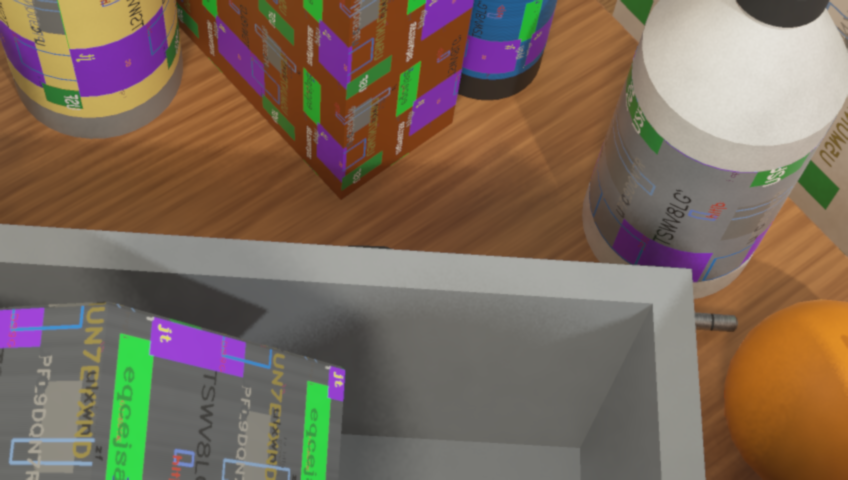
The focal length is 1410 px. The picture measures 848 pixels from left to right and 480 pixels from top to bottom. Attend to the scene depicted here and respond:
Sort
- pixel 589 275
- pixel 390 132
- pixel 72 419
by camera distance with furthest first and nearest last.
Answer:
pixel 390 132
pixel 589 275
pixel 72 419

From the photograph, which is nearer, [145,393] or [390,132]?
[145,393]

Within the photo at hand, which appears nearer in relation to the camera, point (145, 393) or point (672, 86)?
point (145, 393)

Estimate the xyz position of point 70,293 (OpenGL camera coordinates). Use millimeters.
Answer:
(-100, -15, -400)

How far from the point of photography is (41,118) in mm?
542

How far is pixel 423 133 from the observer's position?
1.794 feet

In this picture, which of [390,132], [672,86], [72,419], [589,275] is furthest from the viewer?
[390,132]

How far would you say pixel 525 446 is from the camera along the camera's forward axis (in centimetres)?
49.5

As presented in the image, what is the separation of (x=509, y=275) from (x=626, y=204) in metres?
0.113

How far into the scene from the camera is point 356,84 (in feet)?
1.561

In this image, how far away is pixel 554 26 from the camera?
0.587 meters

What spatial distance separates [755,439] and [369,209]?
0.554ft

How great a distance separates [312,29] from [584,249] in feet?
0.465

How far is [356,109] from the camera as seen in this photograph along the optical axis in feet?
1.607

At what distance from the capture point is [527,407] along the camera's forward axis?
464 millimetres

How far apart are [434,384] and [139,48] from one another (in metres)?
0.167

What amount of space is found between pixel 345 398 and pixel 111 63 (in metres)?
0.150

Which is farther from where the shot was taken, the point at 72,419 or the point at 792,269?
the point at 792,269

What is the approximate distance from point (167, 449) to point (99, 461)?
0.82 inches

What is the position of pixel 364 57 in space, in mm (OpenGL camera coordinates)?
(-20, 60, -465)

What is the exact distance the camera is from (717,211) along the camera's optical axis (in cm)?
47.1

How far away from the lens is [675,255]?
50.0 cm

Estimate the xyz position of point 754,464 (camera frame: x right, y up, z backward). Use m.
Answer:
(0.111, -0.075, -0.473)
